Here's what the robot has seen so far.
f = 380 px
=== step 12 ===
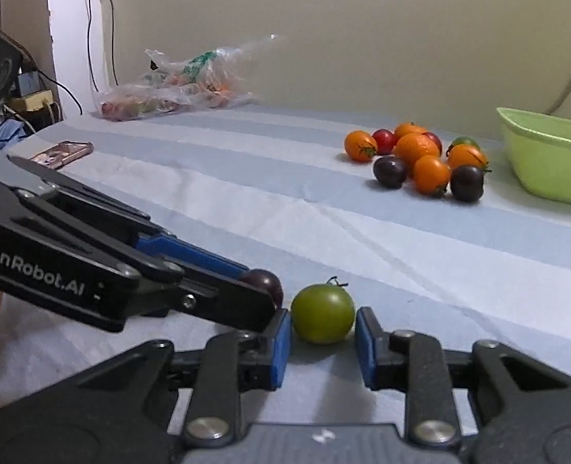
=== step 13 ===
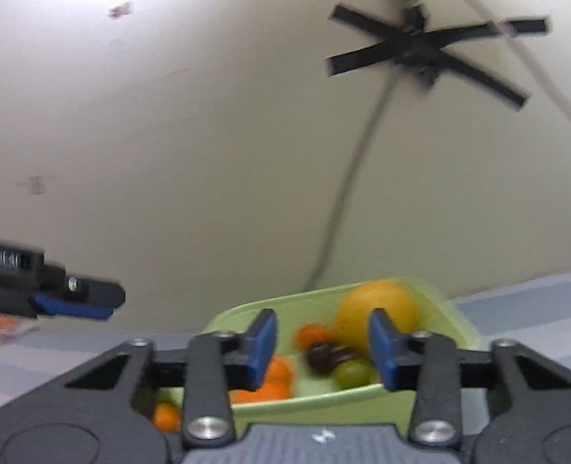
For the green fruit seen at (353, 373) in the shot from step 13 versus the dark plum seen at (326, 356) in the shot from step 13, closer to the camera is the green fruit.
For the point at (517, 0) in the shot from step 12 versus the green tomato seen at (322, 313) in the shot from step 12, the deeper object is the point at (517, 0) in the shot from step 12.
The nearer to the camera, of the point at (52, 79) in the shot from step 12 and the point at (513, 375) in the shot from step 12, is the point at (513, 375) in the shot from step 12.
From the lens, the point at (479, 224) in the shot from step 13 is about 34 centimeters away.
